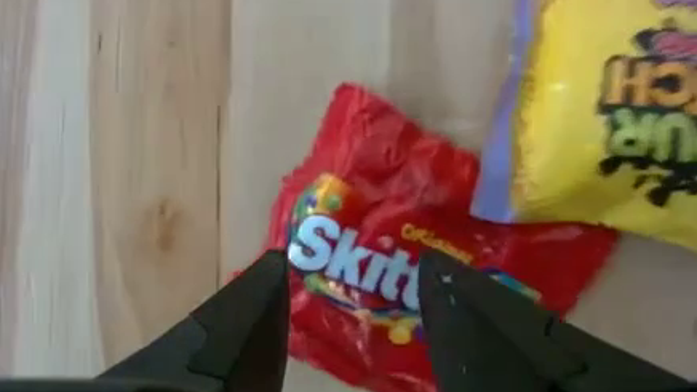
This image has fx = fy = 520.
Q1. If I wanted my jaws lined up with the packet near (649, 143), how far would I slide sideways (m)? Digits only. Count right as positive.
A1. 0.061

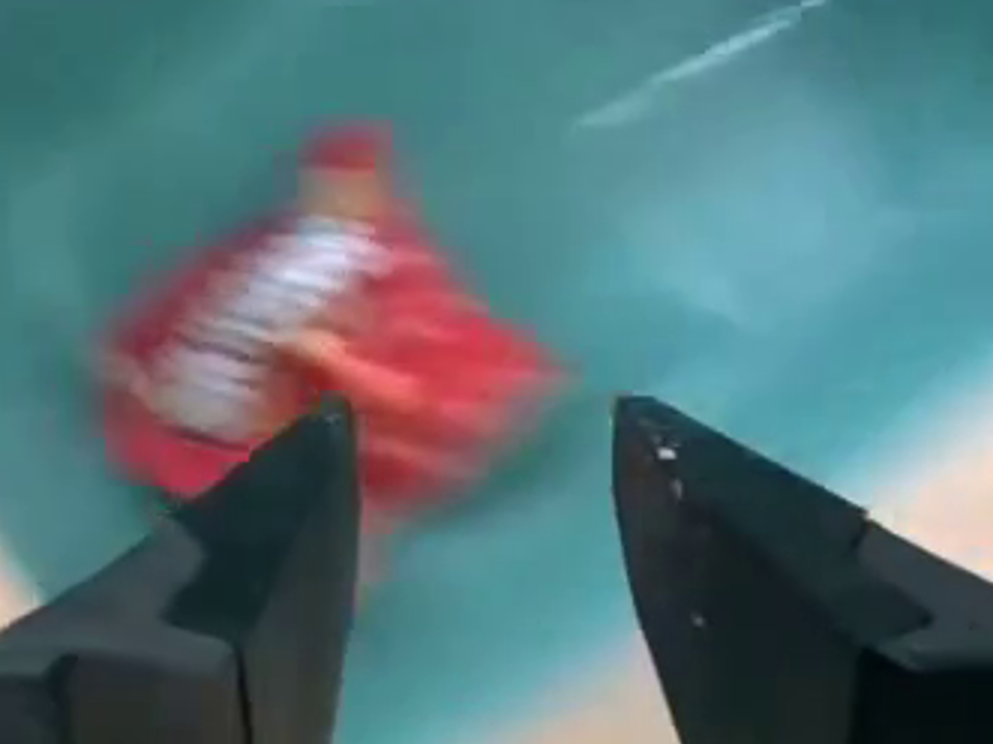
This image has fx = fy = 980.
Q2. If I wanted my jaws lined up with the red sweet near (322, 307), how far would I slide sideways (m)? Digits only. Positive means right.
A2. -0.025

